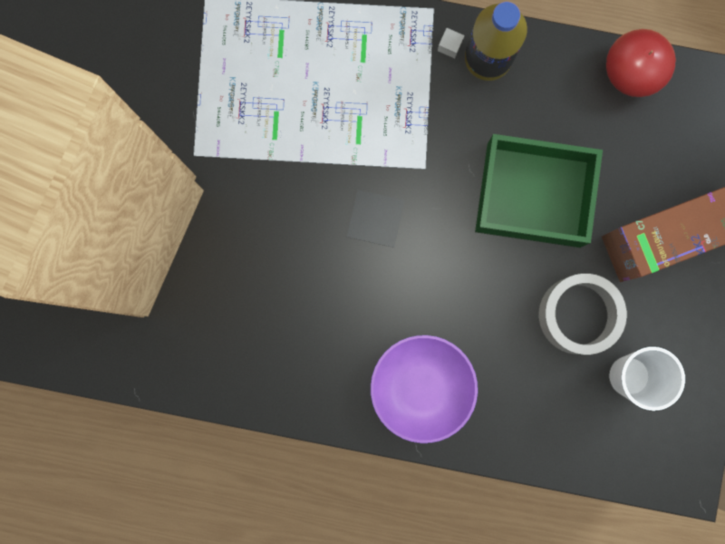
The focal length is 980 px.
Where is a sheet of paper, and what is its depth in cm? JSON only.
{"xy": [314, 82], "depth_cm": 126.4}
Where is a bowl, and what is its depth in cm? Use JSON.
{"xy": [424, 389], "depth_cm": 122.9}
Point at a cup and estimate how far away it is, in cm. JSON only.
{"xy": [649, 378], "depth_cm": 122.6}
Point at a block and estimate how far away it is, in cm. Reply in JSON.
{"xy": [450, 43], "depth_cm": 124.3}
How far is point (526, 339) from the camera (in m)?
1.238
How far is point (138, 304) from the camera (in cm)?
116.4
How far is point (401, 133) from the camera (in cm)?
125.9
